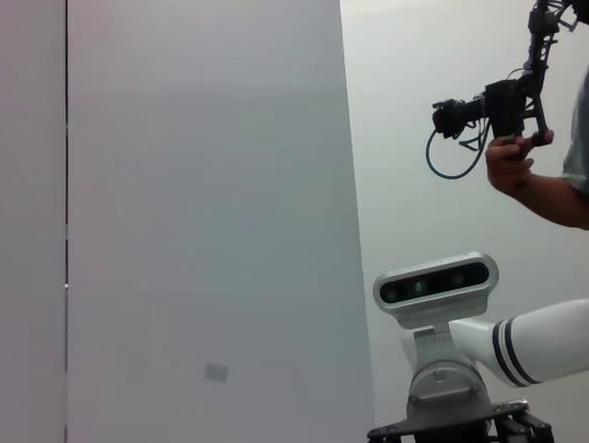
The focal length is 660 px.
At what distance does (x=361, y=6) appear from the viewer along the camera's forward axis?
83.28 inches

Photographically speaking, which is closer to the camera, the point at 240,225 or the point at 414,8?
the point at 240,225

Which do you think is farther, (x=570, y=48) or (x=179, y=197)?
(x=570, y=48)

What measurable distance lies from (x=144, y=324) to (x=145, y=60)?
33.1 cm

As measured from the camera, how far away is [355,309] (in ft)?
2.714

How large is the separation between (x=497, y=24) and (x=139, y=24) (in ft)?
5.155

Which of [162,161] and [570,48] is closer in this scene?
[162,161]

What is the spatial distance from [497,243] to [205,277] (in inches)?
53.30

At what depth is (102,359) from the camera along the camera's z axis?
0.798 m

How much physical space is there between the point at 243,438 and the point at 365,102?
1419mm

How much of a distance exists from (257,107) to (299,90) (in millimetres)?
61

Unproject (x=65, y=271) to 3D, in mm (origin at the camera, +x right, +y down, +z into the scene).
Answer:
(-275, 60, 807)

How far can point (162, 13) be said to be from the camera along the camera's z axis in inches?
33.85

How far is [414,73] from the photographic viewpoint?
6.779 feet

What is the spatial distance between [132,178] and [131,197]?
23 millimetres

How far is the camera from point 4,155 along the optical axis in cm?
72.7

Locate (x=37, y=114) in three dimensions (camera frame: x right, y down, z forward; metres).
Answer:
(-0.298, -0.125, 0.783)

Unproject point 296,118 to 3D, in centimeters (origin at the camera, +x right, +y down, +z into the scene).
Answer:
(0.3, -13.3, 86.0)

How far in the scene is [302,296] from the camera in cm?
82.4

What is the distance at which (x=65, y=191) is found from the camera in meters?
0.821

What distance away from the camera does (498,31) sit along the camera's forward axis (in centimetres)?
211.9
